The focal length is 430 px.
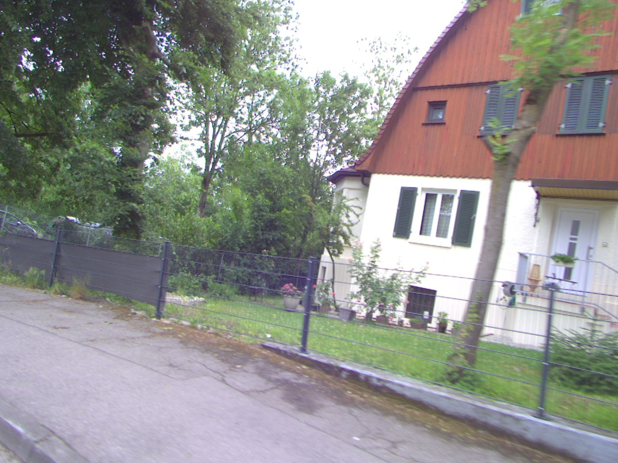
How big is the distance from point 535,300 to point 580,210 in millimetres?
2738

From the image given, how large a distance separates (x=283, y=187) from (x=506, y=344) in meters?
11.0

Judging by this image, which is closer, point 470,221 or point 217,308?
point 217,308

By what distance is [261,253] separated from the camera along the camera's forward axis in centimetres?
1736

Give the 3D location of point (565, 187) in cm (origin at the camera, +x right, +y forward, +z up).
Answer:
(621, 1042, 102)

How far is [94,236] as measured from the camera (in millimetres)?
13162

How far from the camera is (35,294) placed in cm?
654

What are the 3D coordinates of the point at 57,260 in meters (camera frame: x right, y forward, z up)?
(-4.27, 7.23, -0.48)

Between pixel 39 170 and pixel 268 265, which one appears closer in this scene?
pixel 39 170

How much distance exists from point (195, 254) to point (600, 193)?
1274 cm

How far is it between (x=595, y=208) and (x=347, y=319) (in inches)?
253

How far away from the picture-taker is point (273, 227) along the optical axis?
17.1 meters

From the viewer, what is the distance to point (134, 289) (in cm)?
666

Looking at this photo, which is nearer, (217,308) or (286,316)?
(217,308)

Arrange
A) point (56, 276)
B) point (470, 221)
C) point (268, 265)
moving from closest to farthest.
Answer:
point (56, 276) → point (470, 221) → point (268, 265)

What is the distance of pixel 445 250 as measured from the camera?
1190 centimetres

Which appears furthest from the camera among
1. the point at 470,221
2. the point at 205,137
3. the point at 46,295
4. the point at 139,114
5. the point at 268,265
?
the point at 205,137

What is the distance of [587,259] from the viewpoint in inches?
348

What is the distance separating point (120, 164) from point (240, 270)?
8.47 metres

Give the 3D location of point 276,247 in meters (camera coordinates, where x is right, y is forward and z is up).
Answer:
(-1.39, 17.84, -0.65)

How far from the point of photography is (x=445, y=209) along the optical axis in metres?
12.6

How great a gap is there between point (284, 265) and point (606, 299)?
11639 millimetres

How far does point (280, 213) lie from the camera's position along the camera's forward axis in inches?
663
